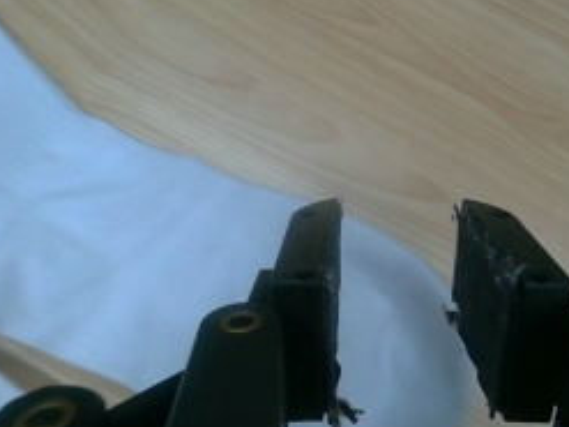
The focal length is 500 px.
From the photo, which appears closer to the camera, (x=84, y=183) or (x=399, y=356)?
(x=399, y=356)

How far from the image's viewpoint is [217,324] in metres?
0.073

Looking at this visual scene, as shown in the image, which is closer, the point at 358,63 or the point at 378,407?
the point at 378,407

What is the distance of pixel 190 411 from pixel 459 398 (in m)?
0.134

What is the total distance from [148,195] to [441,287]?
4.47 inches

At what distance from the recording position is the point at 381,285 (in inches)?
7.07

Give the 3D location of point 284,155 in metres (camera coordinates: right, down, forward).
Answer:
(0.001, -0.023, 0.201)

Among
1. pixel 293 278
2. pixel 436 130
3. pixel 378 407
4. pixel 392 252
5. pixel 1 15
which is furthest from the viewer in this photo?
pixel 1 15

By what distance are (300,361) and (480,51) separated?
19.8 cm

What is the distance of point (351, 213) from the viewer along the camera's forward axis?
7.52 inches

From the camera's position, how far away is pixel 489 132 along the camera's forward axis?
207mm

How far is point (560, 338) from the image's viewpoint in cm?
6.9

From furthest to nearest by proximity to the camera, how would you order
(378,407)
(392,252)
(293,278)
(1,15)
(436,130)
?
(1,15)
(436,130)
(392,252)
(378,407)
(293,278)

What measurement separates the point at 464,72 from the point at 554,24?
6.1 centimetres

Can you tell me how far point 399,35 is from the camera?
22.7 cm

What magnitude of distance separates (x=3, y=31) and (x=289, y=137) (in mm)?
127

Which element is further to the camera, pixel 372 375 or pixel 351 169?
pixel 351 169

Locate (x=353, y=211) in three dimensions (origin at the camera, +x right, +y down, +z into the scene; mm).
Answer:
(27, -1, 191)

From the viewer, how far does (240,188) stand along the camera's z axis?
7.68 inches

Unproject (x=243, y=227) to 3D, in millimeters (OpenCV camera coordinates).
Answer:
(-14, 5, 189)

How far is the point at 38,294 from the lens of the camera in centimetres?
17.8

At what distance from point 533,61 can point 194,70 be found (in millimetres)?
154

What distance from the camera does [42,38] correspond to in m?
0.223
